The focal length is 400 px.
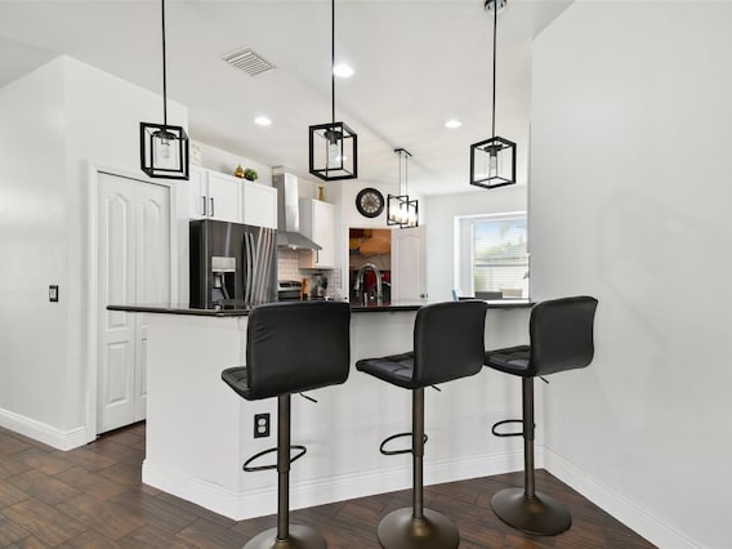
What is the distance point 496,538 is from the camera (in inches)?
72.3

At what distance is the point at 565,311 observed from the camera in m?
1.79

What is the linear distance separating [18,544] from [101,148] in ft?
8.38

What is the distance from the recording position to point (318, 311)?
63.6 inches

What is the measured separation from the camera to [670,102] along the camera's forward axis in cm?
172

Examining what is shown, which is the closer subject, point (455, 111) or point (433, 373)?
point (433, 373)

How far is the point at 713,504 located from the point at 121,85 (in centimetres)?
444

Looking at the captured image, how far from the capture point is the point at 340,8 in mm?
2367

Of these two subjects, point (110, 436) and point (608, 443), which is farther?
point (110, 436)

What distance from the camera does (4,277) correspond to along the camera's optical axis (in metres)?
3.45

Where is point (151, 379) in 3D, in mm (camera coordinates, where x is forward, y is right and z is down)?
(2396, -1247, 612)

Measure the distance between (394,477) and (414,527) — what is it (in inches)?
16.8

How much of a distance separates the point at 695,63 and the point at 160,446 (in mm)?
3201

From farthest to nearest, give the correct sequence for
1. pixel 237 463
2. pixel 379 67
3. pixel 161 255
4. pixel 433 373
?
pixel 161 255 > pixel 379 67 > pixel 237 463 > pixel 433 373

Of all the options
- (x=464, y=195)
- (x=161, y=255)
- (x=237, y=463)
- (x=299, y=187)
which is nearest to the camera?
(x=237, y=463)

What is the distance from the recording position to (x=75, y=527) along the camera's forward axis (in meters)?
1.99

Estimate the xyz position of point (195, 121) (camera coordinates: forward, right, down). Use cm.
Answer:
(411, -170, -153)

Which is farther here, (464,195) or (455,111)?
(464,195)

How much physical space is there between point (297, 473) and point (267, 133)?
3.53 meters

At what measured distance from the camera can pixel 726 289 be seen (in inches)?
58.6

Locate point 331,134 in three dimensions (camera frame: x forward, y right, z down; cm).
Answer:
(203, -17, -70)

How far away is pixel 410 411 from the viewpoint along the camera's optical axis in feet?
7.54

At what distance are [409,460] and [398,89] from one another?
2815mm
